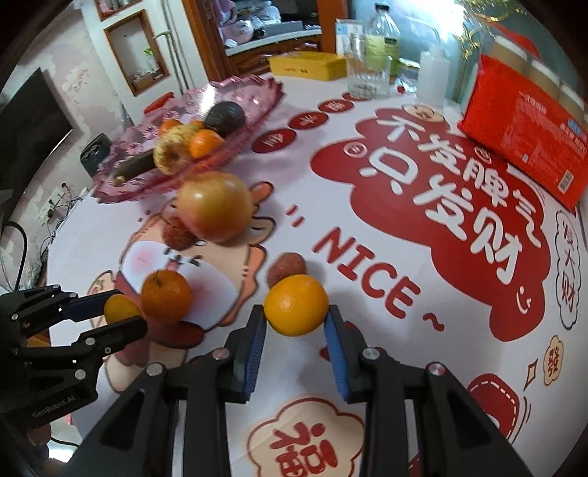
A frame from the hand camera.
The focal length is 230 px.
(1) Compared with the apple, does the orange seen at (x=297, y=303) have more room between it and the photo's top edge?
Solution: yes
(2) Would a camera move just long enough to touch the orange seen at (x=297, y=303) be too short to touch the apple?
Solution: yes
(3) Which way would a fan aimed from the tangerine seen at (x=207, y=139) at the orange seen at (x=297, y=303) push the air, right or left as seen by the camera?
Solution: right
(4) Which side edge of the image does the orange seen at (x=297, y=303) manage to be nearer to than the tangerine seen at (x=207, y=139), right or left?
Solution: right
